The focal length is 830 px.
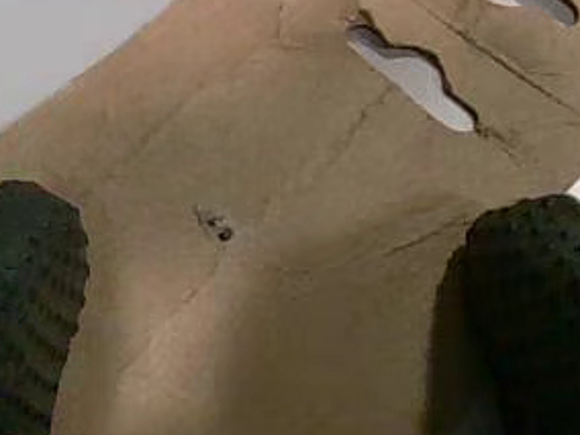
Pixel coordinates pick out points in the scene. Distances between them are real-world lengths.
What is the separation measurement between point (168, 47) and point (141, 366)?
45 millimetres

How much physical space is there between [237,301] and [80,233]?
21mm

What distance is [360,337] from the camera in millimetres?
101

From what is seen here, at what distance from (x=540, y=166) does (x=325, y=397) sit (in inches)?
1.63

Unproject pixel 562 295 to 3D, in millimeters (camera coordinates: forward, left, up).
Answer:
(81, -25, -7)

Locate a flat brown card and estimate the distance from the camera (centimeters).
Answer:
(378,192), 10.8 centimeters

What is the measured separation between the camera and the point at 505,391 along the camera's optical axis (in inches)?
3.59

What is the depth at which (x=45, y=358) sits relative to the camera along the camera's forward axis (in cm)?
8.0

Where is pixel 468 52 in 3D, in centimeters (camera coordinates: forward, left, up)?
(11.6, -2.4, 2.3)

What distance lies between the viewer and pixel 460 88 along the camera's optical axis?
0.375 ft

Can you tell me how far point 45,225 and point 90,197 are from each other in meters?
0.024

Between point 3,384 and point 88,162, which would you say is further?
point 88,162

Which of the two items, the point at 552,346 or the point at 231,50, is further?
the point at 231,50

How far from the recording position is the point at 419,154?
111 millimetres

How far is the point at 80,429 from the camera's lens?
93 millimetres

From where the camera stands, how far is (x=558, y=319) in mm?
82

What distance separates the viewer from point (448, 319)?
0.103m
